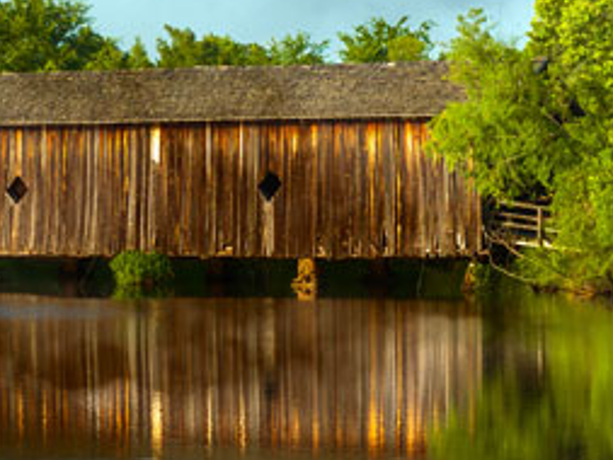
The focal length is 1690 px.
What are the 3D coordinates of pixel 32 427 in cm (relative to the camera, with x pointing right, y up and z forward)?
(-251, -183, 1554)

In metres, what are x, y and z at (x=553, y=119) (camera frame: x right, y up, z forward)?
(5.04, 2.30, 36.67)

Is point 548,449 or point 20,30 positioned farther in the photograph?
point 20,30

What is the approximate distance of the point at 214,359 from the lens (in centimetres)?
2206

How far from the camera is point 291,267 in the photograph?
4408 cm

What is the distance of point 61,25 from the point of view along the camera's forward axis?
5940 centimetres

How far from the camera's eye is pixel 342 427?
1603 centimetres

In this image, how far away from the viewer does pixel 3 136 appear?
133 feet

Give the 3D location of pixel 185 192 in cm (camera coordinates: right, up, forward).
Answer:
(-280, 87, 3955)

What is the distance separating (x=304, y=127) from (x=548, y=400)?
842 inches

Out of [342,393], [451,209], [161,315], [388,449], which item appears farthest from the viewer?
[451,209]

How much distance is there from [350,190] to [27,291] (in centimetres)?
765

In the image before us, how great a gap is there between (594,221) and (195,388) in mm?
17559

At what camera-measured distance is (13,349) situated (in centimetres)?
2285

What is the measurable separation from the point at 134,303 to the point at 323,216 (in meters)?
7.41

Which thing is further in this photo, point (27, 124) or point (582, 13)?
point (27, 124)

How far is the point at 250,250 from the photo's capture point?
3924cm

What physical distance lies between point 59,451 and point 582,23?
22123 millimetres

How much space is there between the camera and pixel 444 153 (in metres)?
37.7

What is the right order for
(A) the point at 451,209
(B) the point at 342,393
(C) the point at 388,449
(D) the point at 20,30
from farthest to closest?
1. (D) the point at 20,30
2. (A) the point at 451,209
3. (B) the point at 342,393
4. (C) the point at 388,449

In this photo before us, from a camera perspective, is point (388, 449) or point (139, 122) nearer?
point (388, 449)

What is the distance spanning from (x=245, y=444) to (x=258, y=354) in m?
8.03

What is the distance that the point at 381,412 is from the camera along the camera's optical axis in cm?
1710
